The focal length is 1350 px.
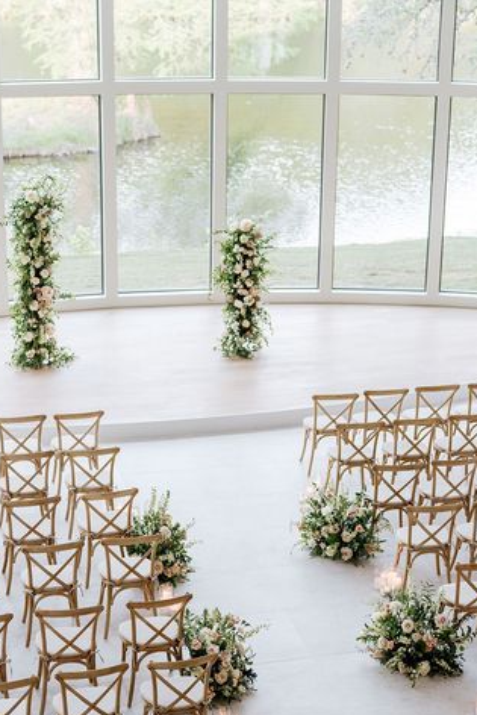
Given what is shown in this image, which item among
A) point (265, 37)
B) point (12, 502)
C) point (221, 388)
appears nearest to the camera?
point (12, 502)

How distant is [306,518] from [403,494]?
1568mm

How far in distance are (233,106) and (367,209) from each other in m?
2.54

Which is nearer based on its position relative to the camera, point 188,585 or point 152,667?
point 152,667

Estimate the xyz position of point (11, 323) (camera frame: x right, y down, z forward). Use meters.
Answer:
(-3.16, -0.47, 18.85)

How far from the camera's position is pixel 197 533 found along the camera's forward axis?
12.7 metres

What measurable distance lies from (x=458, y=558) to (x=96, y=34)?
10.3 meters

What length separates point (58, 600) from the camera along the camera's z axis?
1028cm

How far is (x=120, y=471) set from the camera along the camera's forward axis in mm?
14161

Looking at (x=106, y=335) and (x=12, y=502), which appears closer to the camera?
(x=12, y=502)

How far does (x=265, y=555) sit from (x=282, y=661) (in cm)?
197

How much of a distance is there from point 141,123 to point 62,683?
12.5 meters

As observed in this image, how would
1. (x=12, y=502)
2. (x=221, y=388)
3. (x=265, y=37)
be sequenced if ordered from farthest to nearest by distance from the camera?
(x=265, y=37) → (x=221, y=388) → (x=12, y=502)

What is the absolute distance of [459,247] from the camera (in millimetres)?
20745

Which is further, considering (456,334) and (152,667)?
(456,334)

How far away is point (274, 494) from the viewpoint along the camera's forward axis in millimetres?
13683

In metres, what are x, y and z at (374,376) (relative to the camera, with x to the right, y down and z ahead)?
(1.71, 0.24, 16.94)

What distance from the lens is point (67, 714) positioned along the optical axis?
870 cm

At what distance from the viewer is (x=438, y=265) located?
2079cm

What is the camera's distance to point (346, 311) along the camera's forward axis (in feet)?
67.0

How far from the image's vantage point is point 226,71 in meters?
19.8

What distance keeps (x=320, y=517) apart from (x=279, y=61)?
32.1 feet

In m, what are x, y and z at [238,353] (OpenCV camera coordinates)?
(0.00, -0.05, 17.68)
